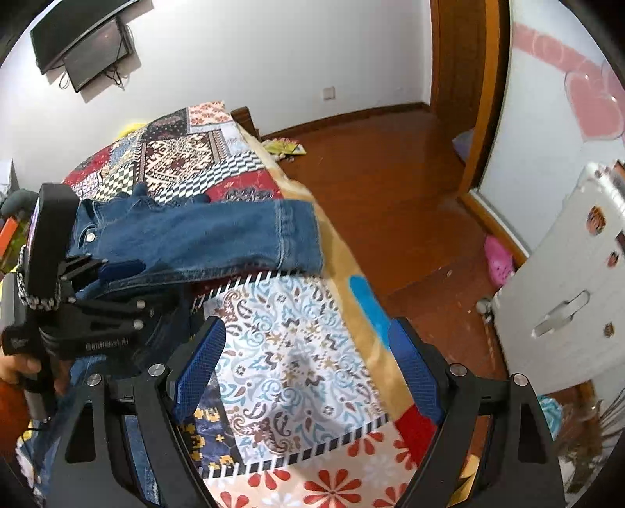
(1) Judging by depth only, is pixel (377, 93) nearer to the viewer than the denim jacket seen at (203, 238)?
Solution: no
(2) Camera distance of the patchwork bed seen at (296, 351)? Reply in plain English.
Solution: Its depth is about 180 mm.
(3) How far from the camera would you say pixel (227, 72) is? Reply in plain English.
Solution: 995 mm, roughly.
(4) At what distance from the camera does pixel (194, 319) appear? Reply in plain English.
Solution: 203 mm, roughly.
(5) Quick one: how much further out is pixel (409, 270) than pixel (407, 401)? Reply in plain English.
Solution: The gap is 628 mm.
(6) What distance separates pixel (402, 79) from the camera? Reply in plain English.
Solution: 1326 mm or so.
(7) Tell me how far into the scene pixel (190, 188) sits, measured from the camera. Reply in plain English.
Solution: Somewhere near 383 mm.
